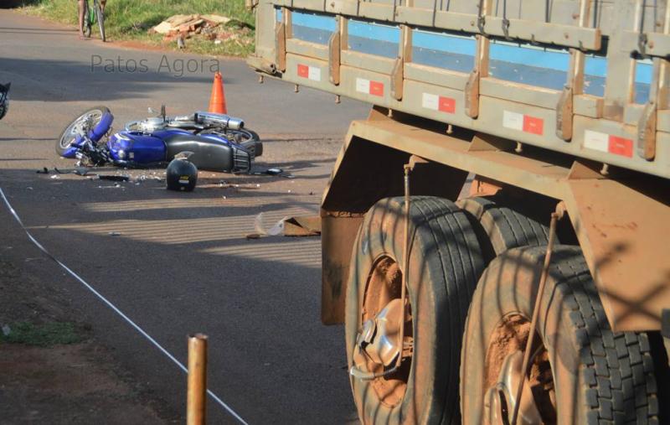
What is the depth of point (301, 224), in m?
12.861
